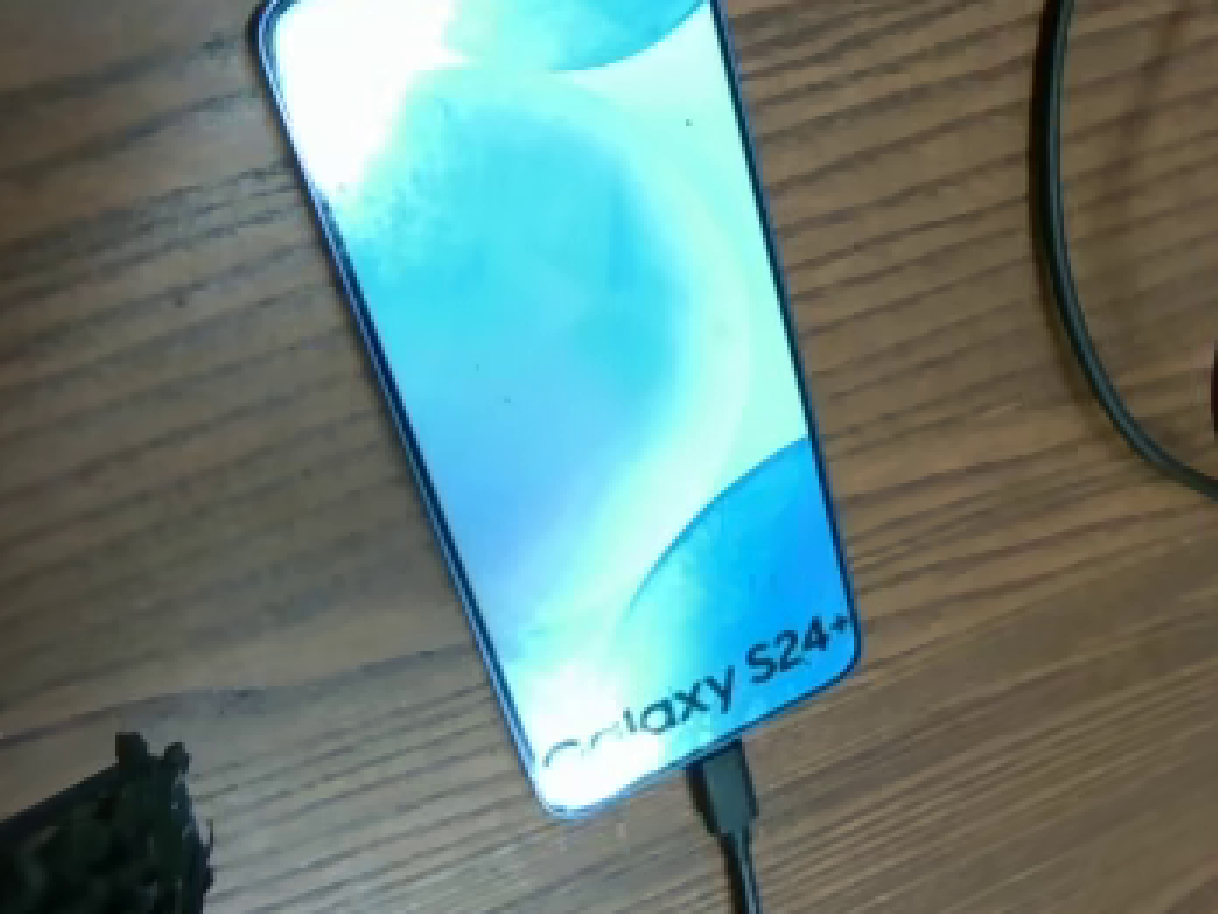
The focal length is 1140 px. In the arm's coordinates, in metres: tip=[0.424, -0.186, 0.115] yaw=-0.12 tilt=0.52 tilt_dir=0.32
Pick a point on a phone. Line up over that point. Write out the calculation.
Phone: pixel (505, 68)
Spot straight below the gripper: (428, 471)
Offset right in the image ≈ 0.015 m
Offset up in the image ≈ 0.066 m
Image right, in the arm's axes = (cos(yaw), sin(yaw)) = (cos(-0.12), sin(-0.12)) = (0.993, -0.120)
Image up, in the arm's axes = (-sin(yaw), cos(yaw)) = (0.120, 0.993)
Move = offset right · image right + offset up · image up = 0.015 · (0.993, -0.120) + 0.066 · (0.120, 0.993) = (0.023, 0.064) m
New position = tip + move = (0.424, -0.186) + (0.023, 0.064) = (0.447, -0.122) m
Length of the move = √(0.023² + 0.064²) = 0.068 m
Lined up before moving (within 0.02 m)? 0.068 ≥ 0.02, so no
